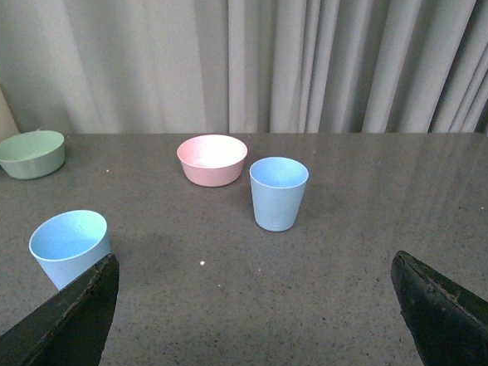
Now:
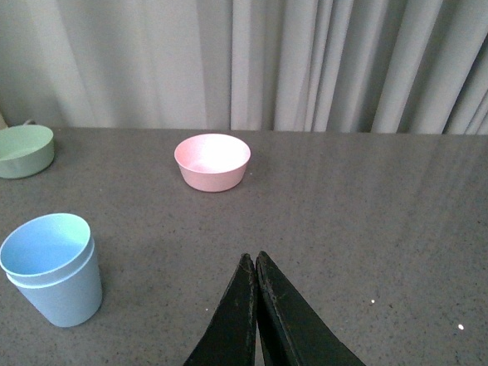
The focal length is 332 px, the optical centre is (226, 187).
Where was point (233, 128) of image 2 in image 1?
[231, 131]
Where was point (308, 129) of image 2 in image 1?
[301, 130]
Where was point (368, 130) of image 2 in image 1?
[359, 130]
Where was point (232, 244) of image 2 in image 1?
[232, 231]
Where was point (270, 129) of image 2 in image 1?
[266, 131]
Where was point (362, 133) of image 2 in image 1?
[352, 133]
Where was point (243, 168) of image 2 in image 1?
[241, 163]
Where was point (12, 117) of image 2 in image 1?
[24, 125]
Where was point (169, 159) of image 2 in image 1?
[172, 160]
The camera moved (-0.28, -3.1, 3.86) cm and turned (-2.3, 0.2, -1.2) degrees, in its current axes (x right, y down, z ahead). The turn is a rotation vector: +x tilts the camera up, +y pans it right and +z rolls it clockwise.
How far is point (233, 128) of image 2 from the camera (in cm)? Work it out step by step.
Match in image 1: (231, 131)
Lens distortion: small
Corrected for the turn = (231, 131) rotated by (2.3, -0.2, 1.2) degrees = (231, 117)
Parallax in y = 117 − 128 = -11 px
Pixels from centre = 117 − 187 = -70 px
Depth = (focal length × move down − pixels from centre × move ahead) / parallax = (332 × (-3.1) − (-70) × 3.86) / (-11) = (-1029.2 − (-270.2)) / (-11) = -759 / (-11) = 69.0 cm
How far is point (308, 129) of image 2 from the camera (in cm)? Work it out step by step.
Match in image 1: (301, 130)
Lens distortion: small
Corrected for the turn = (301, 130) rotated by (2.3, -0.2, 1.2) degrees = (302, 118)
Parallax in y = 118 − 129 = -11 px
Pixels from centre = 118 − 187 = -69 px
Depth = (focal length × move down − pixels from centre × move ahead) / parallax = (332 × (-3.1) − (-69) × 3.86) / (-11) = (-1029.2 − (-266.34)) / (-11) = -762.86 / (-11) = 69.4 cm
